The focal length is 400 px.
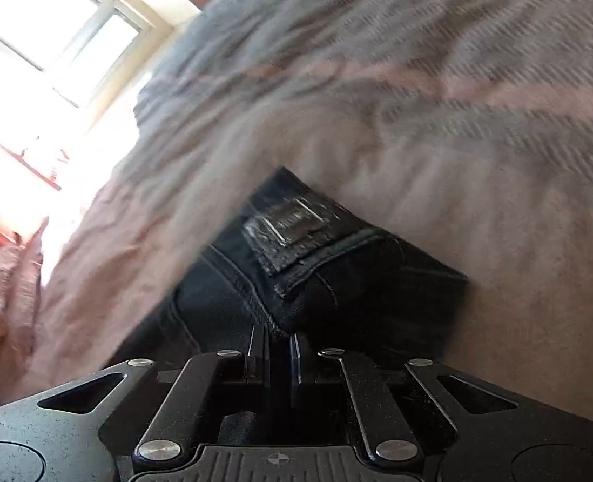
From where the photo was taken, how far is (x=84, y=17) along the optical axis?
2029 mm

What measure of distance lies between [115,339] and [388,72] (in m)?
0.436

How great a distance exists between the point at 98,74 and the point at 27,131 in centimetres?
60.5

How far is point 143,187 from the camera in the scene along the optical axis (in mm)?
653

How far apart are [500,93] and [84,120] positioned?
8.615ft

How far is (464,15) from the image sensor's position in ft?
0.985

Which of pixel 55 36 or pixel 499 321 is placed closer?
pixel 499 321

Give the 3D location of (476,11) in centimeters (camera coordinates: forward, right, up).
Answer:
(29.1, 16.5, 20.4)

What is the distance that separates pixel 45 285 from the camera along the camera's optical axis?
0.863m

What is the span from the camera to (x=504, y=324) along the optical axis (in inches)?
6.31

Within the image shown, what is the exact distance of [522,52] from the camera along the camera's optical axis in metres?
0.230

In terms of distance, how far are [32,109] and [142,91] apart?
1.455m

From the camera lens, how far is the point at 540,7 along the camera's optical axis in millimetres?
227

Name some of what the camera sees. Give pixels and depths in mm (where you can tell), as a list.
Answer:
- bright window (14, 4)
- jeans (322, 274)
- grey-white herringbone blanket (468, 42): 281 mm

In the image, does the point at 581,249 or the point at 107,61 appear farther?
the point at 107,61

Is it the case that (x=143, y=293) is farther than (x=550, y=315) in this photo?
Yes

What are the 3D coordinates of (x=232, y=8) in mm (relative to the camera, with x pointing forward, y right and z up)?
(943, -165, 624)

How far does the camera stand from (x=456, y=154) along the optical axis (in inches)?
9.23
